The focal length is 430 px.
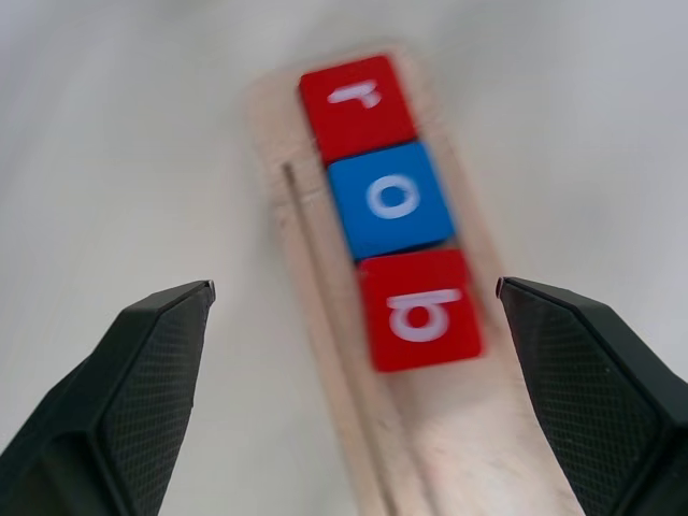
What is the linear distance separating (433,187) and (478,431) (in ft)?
0.221

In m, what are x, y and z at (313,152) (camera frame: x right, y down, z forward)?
(-0.008, -0.033, 0.132)

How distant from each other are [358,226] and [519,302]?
0.046 metres

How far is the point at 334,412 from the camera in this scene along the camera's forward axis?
116 mm

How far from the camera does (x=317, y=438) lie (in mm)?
118

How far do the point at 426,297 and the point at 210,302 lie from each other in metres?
0.054

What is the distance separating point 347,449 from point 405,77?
0.394ft

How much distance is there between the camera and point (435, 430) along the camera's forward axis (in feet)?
0.368

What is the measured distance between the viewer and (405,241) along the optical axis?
11.5 cm

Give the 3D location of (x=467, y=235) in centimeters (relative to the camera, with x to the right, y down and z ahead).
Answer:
(4.0, -0.7, 12.9)

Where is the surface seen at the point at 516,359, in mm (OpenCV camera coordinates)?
(49, 28, 116)

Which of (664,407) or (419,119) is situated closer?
(664,407)

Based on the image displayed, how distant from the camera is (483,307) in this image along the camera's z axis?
0.122 metres

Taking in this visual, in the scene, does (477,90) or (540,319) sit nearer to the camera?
(540,319)

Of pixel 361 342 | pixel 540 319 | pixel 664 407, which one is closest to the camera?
pixel 664 407

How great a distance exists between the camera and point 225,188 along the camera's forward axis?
0.466ft

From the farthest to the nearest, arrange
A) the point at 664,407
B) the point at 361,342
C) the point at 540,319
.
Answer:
the point at 361,342 > the point at 540,319 > the point at 664,407

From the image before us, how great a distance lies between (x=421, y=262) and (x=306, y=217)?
38 mm

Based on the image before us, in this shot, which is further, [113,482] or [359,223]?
[359,223]

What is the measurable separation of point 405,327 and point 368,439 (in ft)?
0.105

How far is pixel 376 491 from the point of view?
0.356 ft

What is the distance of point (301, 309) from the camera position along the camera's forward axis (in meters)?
0.130

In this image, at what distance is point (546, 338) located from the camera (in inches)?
3.22
